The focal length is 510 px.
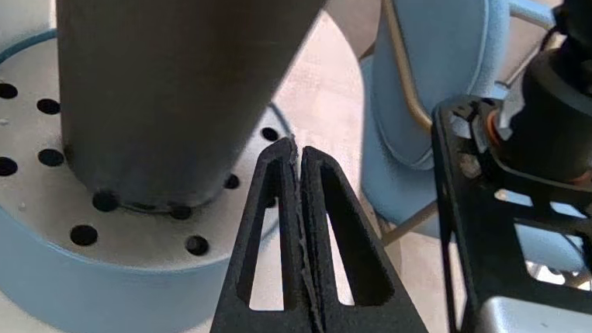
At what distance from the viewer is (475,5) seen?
685mm

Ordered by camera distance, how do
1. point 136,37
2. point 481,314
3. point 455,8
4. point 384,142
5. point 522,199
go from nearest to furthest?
point 136,37, point 481,314, point 522,199, point 455,8, point 384,142

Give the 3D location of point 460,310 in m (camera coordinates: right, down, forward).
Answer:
(0.109, 0.097, 0.349)

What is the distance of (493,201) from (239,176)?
27.9cm

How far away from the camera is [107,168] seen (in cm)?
15.3

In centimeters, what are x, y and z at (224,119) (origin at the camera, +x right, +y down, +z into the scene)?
(-2.0, -1.3, 14.2)

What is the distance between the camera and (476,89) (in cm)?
69.7

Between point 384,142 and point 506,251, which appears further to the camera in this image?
point 384,142

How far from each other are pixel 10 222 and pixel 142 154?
0.05 metres

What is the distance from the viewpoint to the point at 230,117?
0.466 feet

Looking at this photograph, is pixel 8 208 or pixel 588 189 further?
pixel 588 189

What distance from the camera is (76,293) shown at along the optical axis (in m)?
0.16

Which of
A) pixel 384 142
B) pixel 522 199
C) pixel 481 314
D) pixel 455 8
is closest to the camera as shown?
pixel 481 314

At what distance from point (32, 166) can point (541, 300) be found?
0.32m

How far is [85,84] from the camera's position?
0.434 feet

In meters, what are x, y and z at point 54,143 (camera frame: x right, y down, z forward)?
(-0.084, -0.008, 0.170)

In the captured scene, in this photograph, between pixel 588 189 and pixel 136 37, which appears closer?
pixel 136 37

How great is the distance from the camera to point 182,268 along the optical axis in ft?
0.52

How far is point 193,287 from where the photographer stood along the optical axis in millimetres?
167

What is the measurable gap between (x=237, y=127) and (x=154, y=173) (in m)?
0.03

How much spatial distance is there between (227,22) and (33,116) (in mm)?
100

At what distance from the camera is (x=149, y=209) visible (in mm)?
166

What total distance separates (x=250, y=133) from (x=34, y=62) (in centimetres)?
9.6
